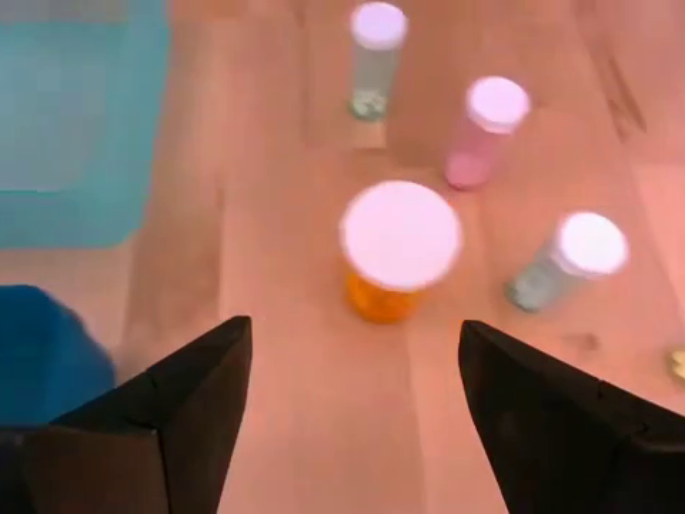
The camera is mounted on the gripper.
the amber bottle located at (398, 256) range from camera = 179 mm.
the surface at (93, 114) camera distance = 277 mm.
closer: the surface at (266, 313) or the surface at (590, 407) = The surface at (590, 407).
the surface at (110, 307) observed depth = 229 mm.
